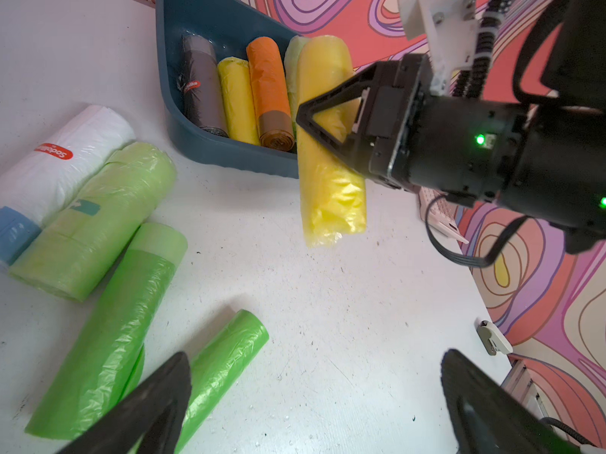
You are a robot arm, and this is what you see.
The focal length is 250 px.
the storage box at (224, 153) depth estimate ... 29.1 cm.
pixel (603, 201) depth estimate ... 11.8 cm.
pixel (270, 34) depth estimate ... 41.4 cm.
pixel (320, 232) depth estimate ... 20.6 cm.
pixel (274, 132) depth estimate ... 31.4 cm.
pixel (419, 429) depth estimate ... 36.0 cm.
